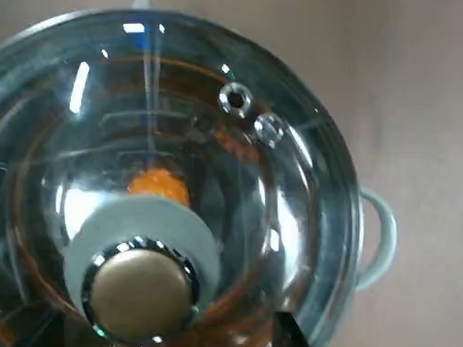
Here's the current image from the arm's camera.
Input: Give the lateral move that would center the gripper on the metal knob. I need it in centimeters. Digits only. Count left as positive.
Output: +0.9
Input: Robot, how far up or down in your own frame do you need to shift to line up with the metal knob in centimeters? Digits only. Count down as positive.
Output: -2.3
